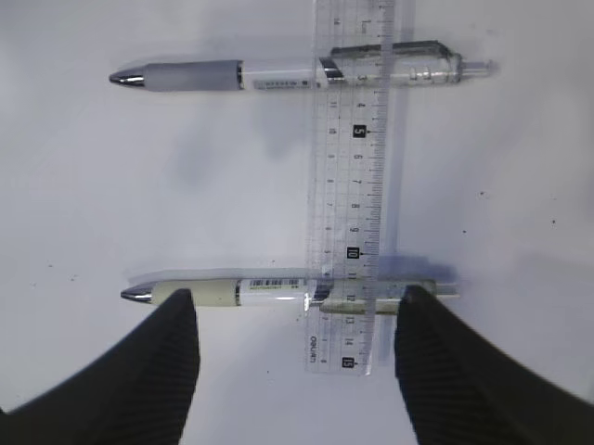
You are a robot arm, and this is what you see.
Say the depth of the pen @ (x=428, y=62).
Around 17.3 centimetres.
side-to-side offset of the pen @ (x=428, y=62) from fingertips
5.2 centimetres right.
